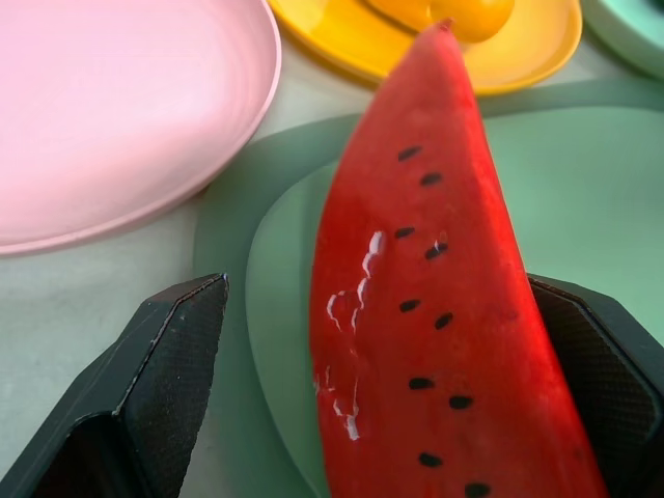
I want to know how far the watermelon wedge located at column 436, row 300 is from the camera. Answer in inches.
Looks like 3.0 in.
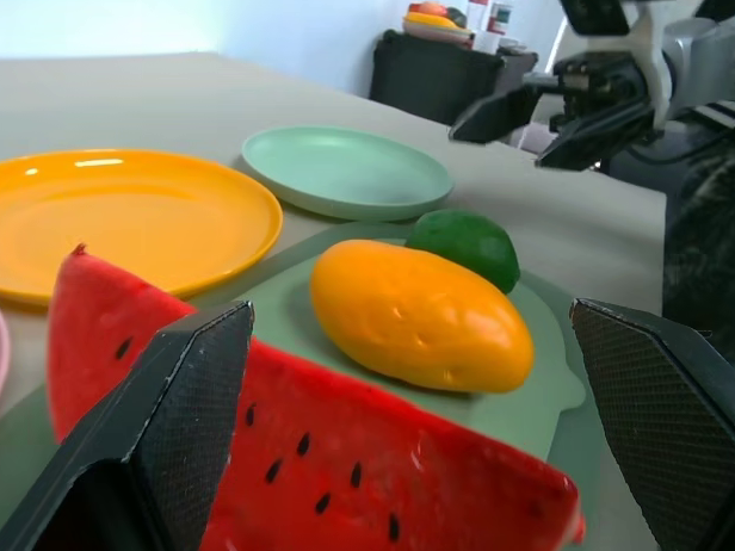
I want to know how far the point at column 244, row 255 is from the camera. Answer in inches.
Looks like 11.4 in.
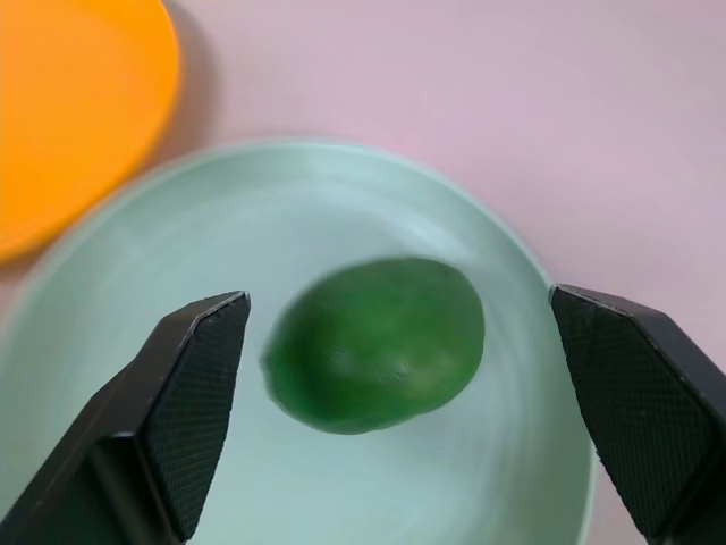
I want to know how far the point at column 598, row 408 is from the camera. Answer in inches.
Looks like 3.2 in.
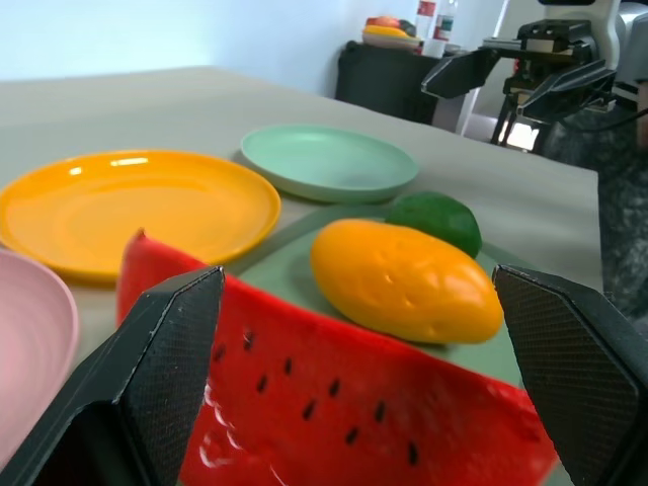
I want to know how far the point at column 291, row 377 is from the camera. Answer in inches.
Looks like 4.9 in.
